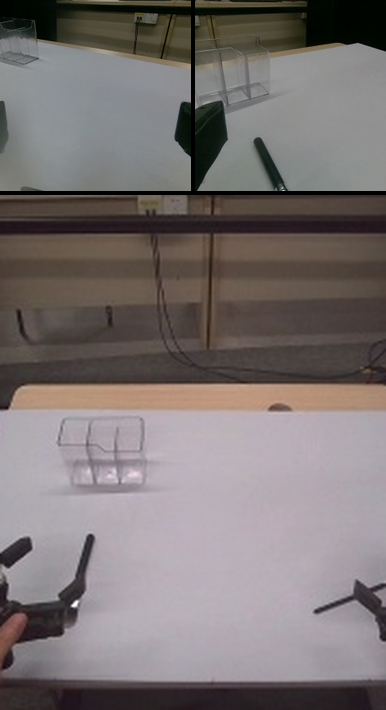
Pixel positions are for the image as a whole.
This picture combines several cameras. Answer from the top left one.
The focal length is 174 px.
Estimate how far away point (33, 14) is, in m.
1.173
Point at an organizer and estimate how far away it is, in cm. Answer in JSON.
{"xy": [14, 41], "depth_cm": 42.5}
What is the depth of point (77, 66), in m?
0.431
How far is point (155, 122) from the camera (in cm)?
24.8
